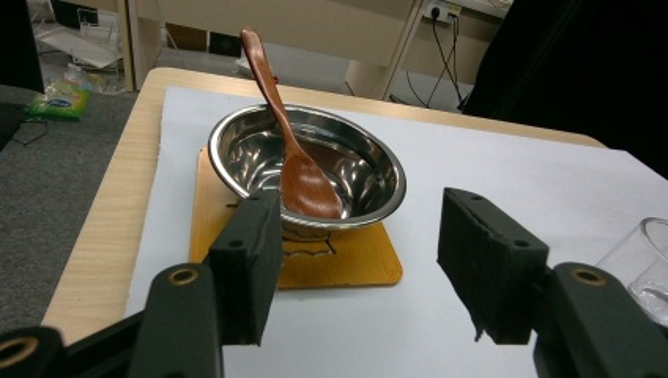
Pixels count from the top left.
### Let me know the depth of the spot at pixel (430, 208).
0.312 m

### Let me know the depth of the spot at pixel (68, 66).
1.470 m

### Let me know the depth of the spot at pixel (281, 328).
0.189 m

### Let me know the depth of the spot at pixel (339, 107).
0.470 m

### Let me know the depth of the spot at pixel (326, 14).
1.514 m

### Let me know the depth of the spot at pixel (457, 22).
1.619 m

